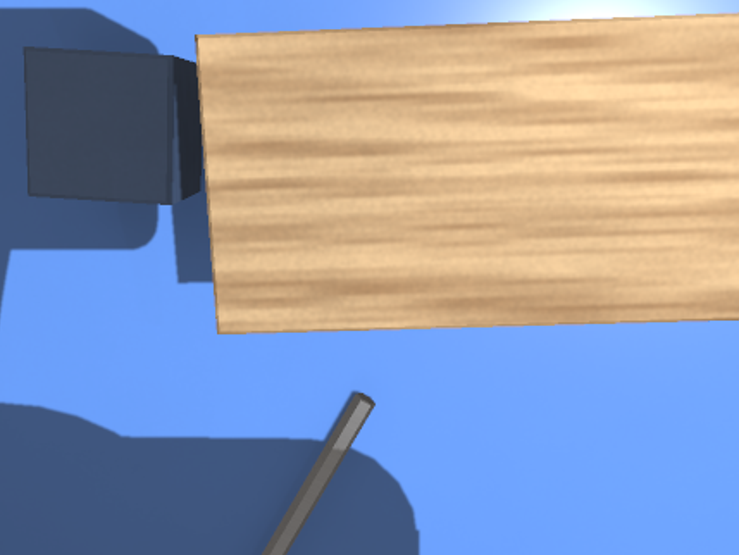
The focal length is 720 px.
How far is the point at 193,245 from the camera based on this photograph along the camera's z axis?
12.5 cm

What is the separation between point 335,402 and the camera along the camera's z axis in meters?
0.132

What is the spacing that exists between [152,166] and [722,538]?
0.122 meters

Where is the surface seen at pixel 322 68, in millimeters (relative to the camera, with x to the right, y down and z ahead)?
(-5, -24, 81)

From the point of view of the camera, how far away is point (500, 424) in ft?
0.437

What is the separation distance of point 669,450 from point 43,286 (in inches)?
4.60

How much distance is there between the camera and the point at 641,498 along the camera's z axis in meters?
0.137

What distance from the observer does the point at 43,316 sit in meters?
0.127

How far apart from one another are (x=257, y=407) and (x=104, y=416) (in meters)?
0.028

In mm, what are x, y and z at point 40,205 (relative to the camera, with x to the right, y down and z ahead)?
(-57, -12, 123)

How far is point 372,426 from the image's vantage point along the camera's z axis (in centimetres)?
13.3

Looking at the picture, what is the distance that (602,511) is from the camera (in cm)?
13.7

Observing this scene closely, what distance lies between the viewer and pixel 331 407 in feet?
0.433
